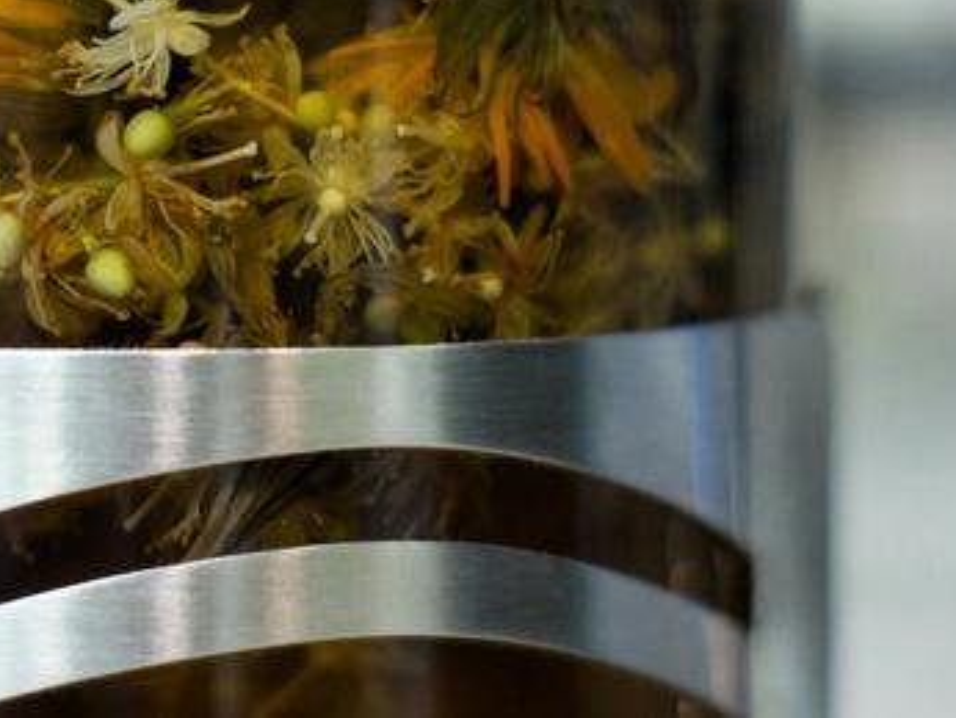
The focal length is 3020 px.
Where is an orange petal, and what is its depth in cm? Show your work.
Position in the image: (606, 120)
Opposite edges: (570, 56), (645, 186)
Size in pixels = √((645 − 570)² + (186 − 56)²) = 150 px
Actual size ≈ 1.1 cm
Distance = focal length × actual size / size in pixels = 3020 × 1.1 / 150 = 22.1 cm
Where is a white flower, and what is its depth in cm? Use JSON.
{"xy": [142, 26], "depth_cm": 21.3}
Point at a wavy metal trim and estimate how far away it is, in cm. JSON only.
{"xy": [56, 434], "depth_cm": 21.3}
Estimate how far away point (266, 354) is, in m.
0.214
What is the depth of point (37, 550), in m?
0.216
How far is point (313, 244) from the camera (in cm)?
21.5
